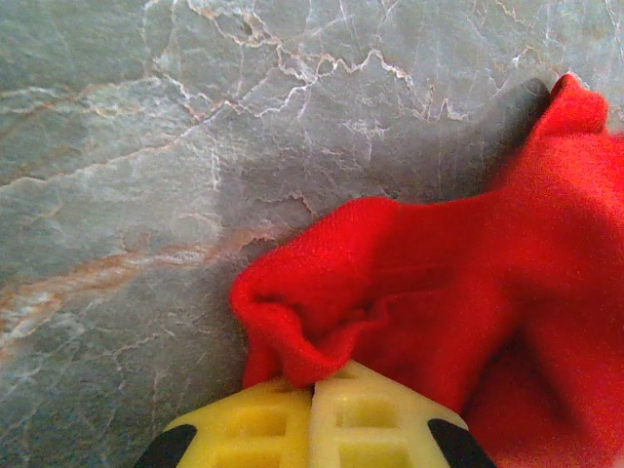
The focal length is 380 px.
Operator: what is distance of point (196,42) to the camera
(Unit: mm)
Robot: 67
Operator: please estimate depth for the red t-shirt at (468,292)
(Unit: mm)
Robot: 94
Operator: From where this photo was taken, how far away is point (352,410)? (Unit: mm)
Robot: 71
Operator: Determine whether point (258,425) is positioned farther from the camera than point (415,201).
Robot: No
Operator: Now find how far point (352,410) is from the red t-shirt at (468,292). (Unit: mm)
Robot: 43
